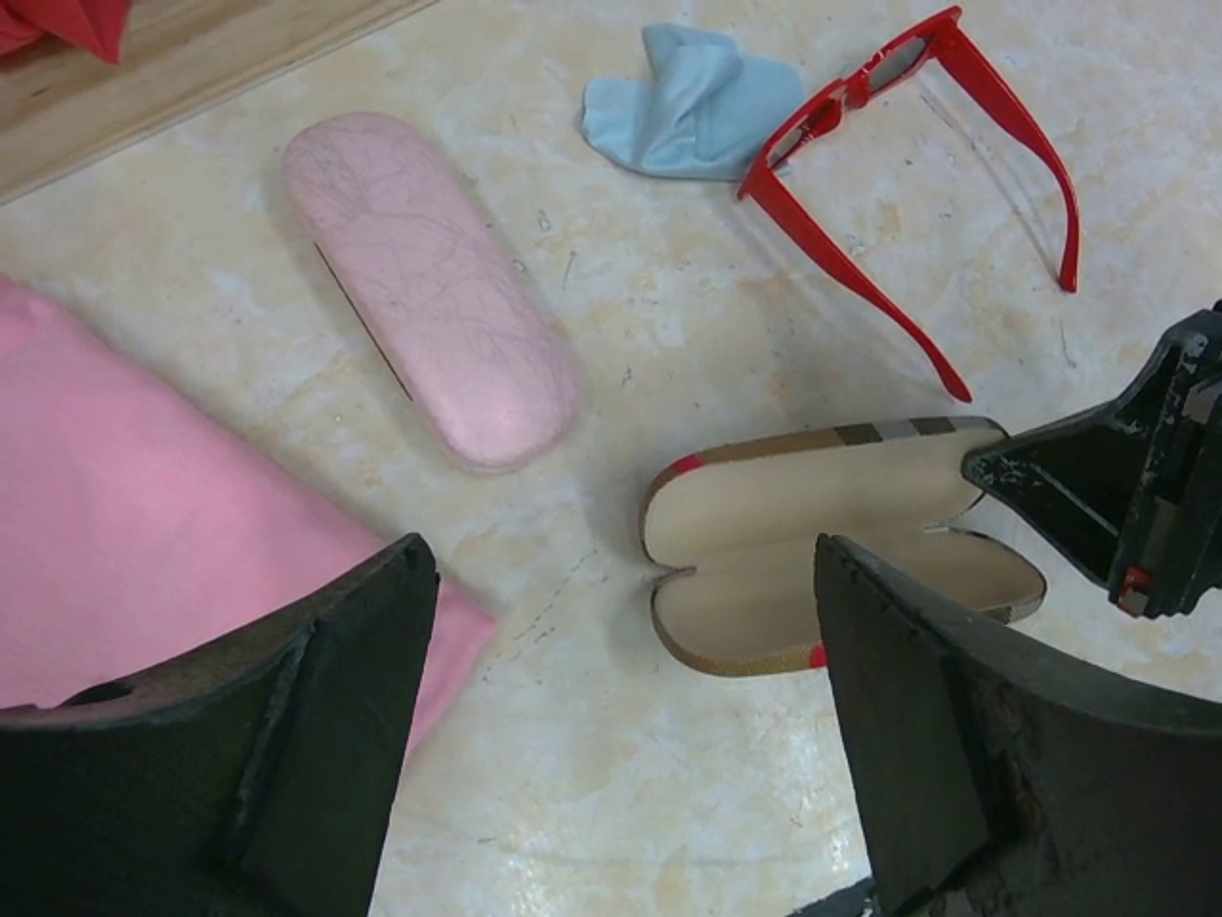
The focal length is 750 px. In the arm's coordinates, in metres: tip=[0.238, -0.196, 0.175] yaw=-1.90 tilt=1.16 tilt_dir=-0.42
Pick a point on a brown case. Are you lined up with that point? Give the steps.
Brown case: pixel (736, 514)
Where the gripper would land if lowered straight down: (552, 615)
Offset right in the picture ≈ 0.067 m
Offset up in the picture ≈ 0.038 m
Picture right, in the arm's axes = (cos(yaw), sin(yaw)) = (cos(-1.90), sin(-1.90)) = (-0.323, -0.946)
Picture up, in the arm's axes = (-sin(yaw), cos(yaw)) = (0.946, -0.323)
Move = offset right * picture right + offset up * picture up = 0.067 * (-0.323, -0.946) + 0.038 * (0.946, -0.323) = (0.014, -0.076) m
Goal = tip + move = (0.238, -0.196) + (0.014, -0.076) = (0.252, -0.272) m
Distance to move = sqrt(0.014^2 + (-0.076)^2) = 0.077 m
Lined up (within 0.02 m)? 0.077 >= 0.02, so no
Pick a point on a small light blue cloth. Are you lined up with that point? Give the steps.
Small light blue cloth: pixel (697, 123)
Where the gripper would land if lowered straight down: (552, 615)
Offset right in the picture ≈ 0.059 m
Offset up in the picture ≈ 0.226 m
Picture right, in the arm's axes = (cos(yaw), sin(yaw)) = (cos(-1.90), sin(-1.90)) = (-0.323, -0.946)
Picture up, in the arm's axes = (-sin(yaw), cos(yaw)) = (0.946, -0.323)
Move = offset right * picture right + offset up * picture up = 0.059 * (-0.323, -0.946) + 0.226 * (0.946, -0.323) = (0.195, -0.129) m
Goal = tip + move = (0.238, -0.196) + (0.195, -0.129) = (0.433, -0.325) m
Distance to move = sqrt(0.195^2 + (-0.129)^2) = 0.234 m
Lined up (within 0.02 m)? 0.234 >= 0.02, so no
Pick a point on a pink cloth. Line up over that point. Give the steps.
Pink cloth: pixel (155, 533)
Where the gripper would land if lowered straight down: (552, 615)
Offset right in the picture ≈ -0.141 m
Offset up in the picture ≈ 0.023 m
Picture right, in the arm's axes = (cos(yaw), sin(yaw)) = (cos(-1.90), sin(-1.90)) = (-0.323, -0.946)
Picture up, in the arm's axes = (-sin(yaw), cos(yaw)) = (0.946, -0.323)
Move = offset right * picture right + offset up * picture up = -0.141 * (-0.323, -0.946) + 0.023 * (0.946, -0.323) = (0.067, 0.126) m
Goal = tip + move = (0.238, -0.196) + (0.067, 0.126) = (0.305, -0.070) m
Distance to move = sqrt(0.067^2 + 0.126^2) = 0.143 m
Already lined up (within 0.02 m)? 0.143 >= 0.02, so no
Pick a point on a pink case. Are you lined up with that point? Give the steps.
Pink case: pixel (417, 262)
Where the gripper would land if lowered straight down: (552, 615)
Offset right in the picture ≈ -0.059 m
Offset up in the picture ≈ 0.128 m
Picture right, in the arm's axes = (cos(yaw), sin(yaw)) = (cos(-1.90), sin(-1.90)) = (-0.323, -0.946)
Picture up, in the arm's axes = (-sin(yaw), cos(yaw)) = (0.946, -0.323)
Move = offset right * picture right + offset up * picture up = -0.059 * (-0.323, -0.946) + 0.128 * (0.946, -0.323) = (0.140, 0.014) m
Goal = tip + move = (0.238, -0.196) + (0.140, 0.014) = (0.378, -0.182) m
Distance to move = sqrt(0.140^2 + 0.014^2) = 0.141 m
Lined up (within 0.02 m)? 0.141 >= 0.02, so no
